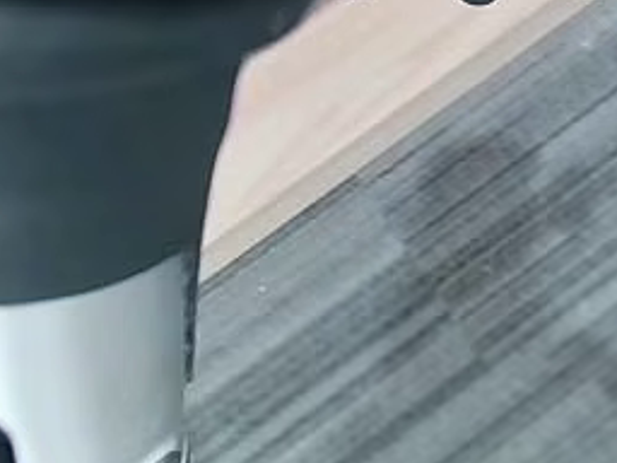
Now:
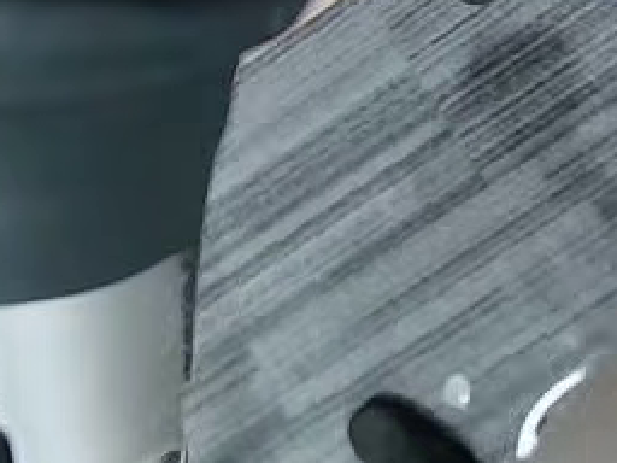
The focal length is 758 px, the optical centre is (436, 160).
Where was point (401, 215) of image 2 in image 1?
[401, 406]
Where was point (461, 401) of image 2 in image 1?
out of view
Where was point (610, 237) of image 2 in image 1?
out of view
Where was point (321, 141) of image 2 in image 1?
[315, 329]
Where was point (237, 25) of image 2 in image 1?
on the gripper
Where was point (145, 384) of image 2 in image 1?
on the gripper
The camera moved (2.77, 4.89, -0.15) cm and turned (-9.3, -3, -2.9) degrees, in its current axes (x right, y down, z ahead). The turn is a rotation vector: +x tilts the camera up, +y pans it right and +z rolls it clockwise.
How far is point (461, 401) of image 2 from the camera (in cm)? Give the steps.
In image 1: out of view, so can't triangulate
Depth ≈ 63.8 cm
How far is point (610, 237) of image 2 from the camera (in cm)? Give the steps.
In image 1: out of view, so can't triangulate
Depth ≈ 62.0 cm
